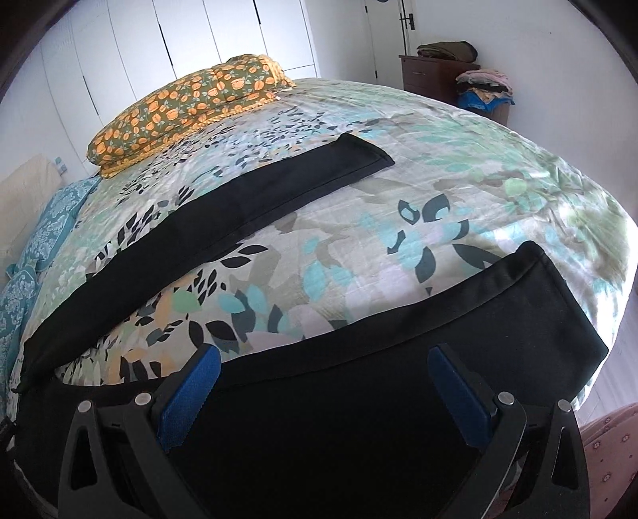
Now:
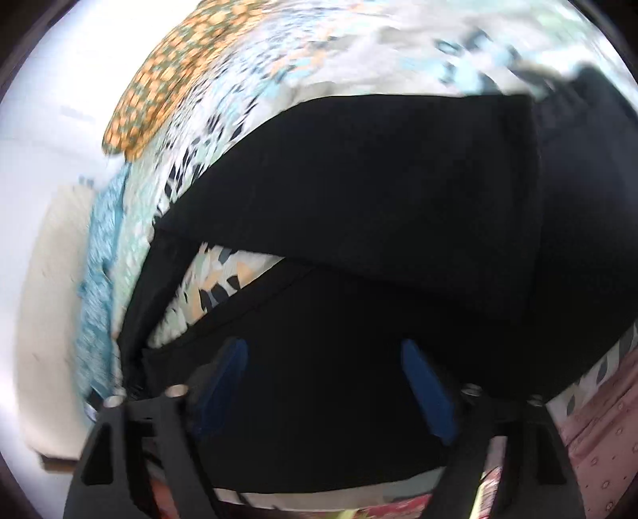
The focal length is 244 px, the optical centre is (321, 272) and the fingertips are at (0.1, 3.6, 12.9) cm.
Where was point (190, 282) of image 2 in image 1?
[114, 343]
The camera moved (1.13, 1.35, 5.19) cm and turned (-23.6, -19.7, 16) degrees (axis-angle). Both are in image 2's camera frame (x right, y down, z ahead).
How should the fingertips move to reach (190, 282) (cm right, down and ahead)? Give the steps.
In image 1: (114, 343)
Lens distortion: too large to triangulate
Depth ≈ 20.4 cm
Right of the camera ≈ -12.2 cm
Down from the camera ≈ 0.8 cm
Offset = (right, down, depth) − fingertips = (-12.2, 0.8, 20.4) − (0.1, 3.6, 12.9) = (-12.3, -2.8, 7.5) cm
Between the fingers? no
